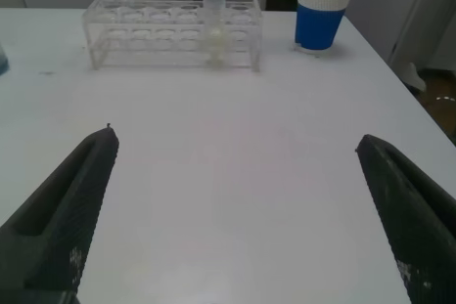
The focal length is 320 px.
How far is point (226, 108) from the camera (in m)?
0.386
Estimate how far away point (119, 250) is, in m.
0.245
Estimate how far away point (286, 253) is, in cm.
24.4
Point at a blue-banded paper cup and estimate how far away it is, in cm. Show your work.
Location: (321, 6)
Opposite edges: (296, 15), (340, 18)
Size in pixels = sqrt((340 - 296)^2 + (18 - 15)^2) = 44 px
Real size: about 6.2 cm
Depth = focal length * real size / size in pixels = 320 * 6.2 / 44 = 45.1 cm
